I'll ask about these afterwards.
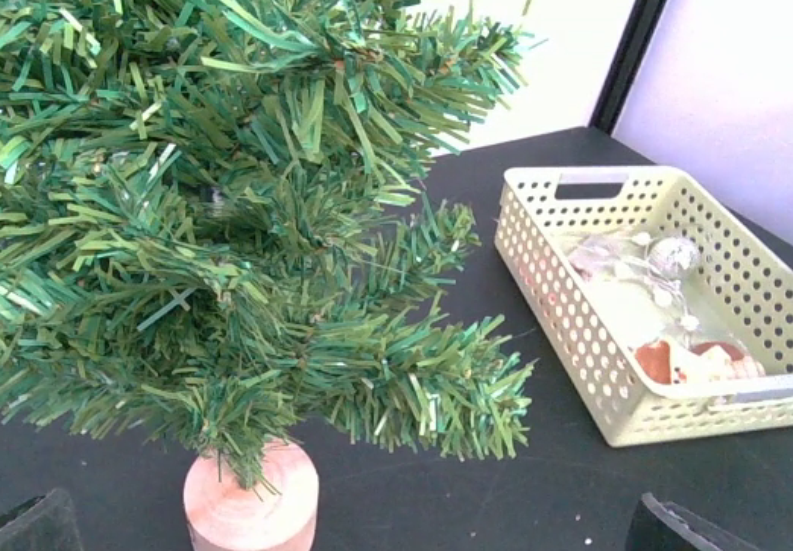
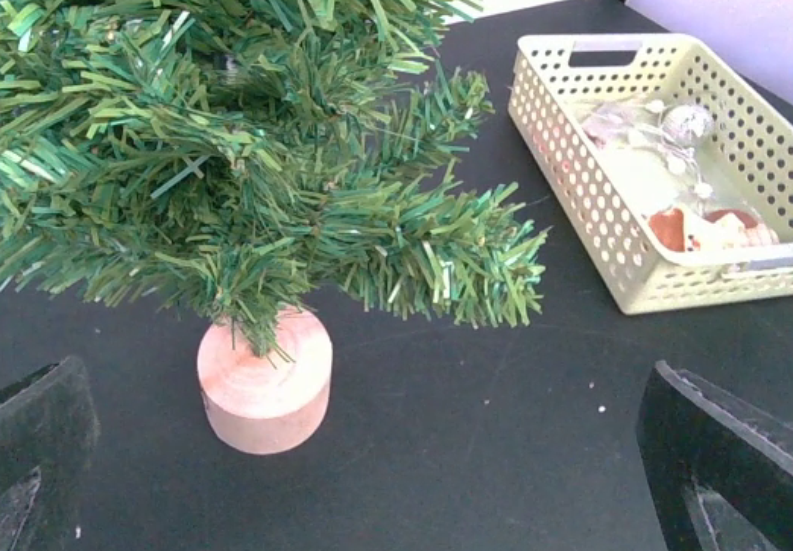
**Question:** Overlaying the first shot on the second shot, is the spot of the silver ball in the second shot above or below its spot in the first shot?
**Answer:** above

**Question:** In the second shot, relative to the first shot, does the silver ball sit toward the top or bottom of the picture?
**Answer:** top

